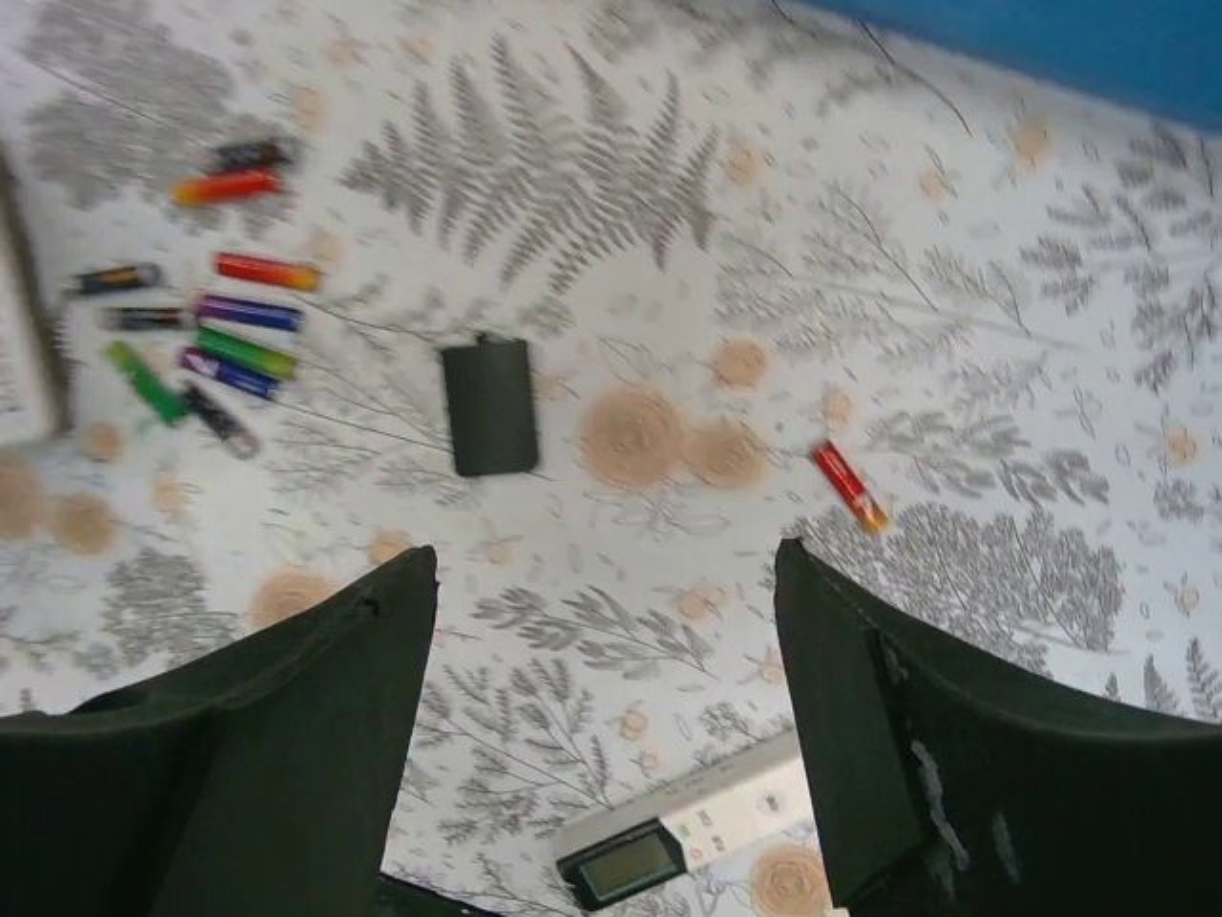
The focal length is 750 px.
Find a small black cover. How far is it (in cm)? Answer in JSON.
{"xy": [491, 404], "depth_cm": 31.9}
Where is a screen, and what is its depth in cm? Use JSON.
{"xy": [629, 868], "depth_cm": 32.1}
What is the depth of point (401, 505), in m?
0.331
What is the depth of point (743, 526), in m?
0.325
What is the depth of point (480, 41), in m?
0.304
